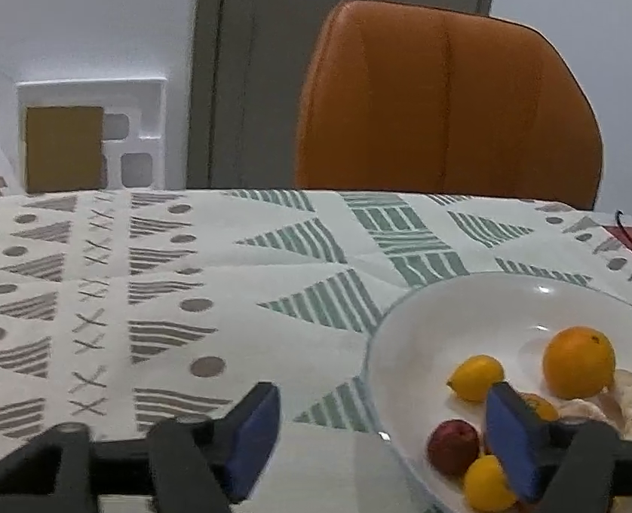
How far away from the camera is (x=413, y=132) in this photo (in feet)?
2.410

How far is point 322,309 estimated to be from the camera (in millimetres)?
337

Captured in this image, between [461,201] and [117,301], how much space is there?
0.331 meters

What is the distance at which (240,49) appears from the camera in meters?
1.549

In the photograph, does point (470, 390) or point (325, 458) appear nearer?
point (325, 458)

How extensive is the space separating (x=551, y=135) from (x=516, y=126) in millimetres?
54

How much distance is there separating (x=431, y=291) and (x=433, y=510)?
4.92 inches

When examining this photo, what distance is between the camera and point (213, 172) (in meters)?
1.718

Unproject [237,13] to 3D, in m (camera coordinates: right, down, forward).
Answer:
(-0.240, -0.693, 1.494)

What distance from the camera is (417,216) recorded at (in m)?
0.471

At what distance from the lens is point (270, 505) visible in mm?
218

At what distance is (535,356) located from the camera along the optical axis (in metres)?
0.305

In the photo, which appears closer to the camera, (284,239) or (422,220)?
(284,239)

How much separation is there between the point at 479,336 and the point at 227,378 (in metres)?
0.141

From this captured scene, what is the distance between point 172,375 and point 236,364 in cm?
3.4

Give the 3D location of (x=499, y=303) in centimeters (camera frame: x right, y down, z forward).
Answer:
(10.7, 2.8, 31.5)

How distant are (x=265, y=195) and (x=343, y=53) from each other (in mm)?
276

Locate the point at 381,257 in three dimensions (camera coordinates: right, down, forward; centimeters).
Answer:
(4.7, 0.0, 39.7)

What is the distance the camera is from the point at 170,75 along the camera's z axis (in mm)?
1545

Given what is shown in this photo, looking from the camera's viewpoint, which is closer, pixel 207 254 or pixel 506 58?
pixel 207 254

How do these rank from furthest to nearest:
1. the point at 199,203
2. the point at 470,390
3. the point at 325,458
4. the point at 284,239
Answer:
the point at 199,203 → the point at 284,239 → the point at 470,390 → the point at 325,458

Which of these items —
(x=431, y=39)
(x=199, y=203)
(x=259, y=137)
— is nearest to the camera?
(x=199, y=203)

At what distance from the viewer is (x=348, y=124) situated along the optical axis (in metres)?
0.654
